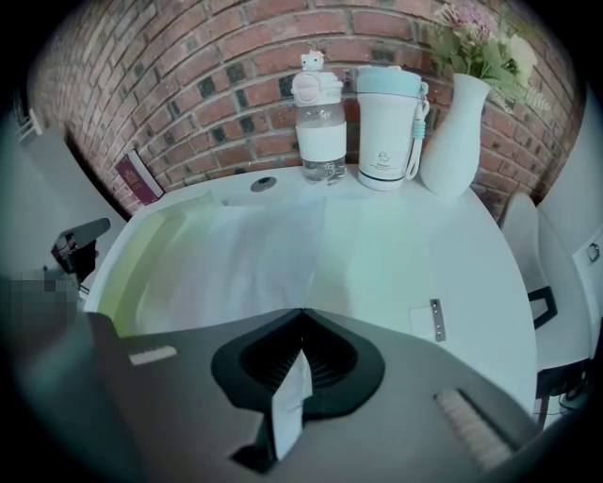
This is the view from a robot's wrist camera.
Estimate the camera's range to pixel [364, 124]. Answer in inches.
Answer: 6.2 inches
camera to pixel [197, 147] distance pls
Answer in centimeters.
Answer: 29.2 centimeters
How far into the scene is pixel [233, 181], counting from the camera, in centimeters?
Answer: 32.7 centimeters
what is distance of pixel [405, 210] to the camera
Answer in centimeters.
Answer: 18.7 centimeters
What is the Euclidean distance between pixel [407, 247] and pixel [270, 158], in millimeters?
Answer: 339 millimeters
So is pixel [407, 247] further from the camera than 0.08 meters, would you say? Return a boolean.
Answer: True
